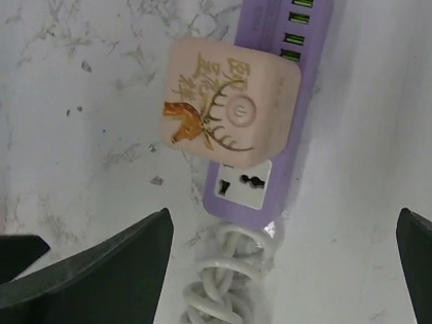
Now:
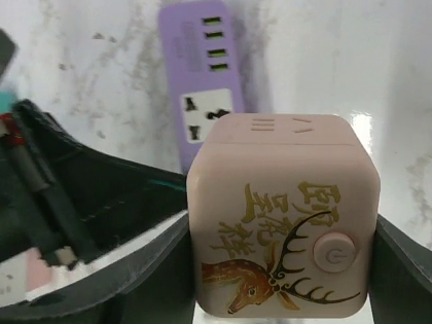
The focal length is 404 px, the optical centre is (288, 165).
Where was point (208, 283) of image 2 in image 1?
moved
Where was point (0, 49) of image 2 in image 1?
moved
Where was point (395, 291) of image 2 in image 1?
on the gripper
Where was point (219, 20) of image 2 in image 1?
moved
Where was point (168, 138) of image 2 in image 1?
hidden
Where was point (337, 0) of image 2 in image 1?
out of view
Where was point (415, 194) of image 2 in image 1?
out of view
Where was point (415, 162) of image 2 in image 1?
out of view
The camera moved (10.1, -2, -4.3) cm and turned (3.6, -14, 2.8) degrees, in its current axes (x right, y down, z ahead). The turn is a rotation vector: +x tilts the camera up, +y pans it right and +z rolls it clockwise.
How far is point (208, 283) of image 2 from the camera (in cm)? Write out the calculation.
Match in image 1: it moved, so can't triangulate
Depth ≈ 12.2 cm
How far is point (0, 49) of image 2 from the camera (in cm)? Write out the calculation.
Match in image 1: it moved, so can't triangulate
Depth ≈ 24.4 cm
